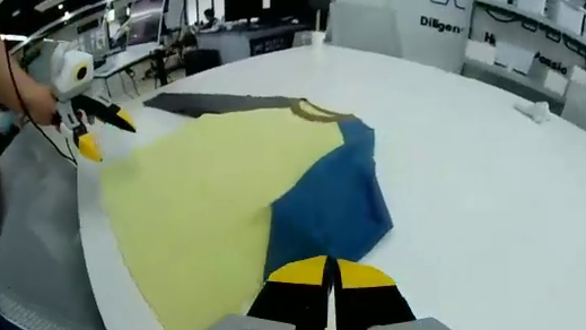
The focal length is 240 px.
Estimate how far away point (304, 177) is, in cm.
29.7
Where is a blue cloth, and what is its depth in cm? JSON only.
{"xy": [332, 214], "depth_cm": 25.4}
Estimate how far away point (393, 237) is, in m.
0.238
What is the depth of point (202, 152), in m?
0.353
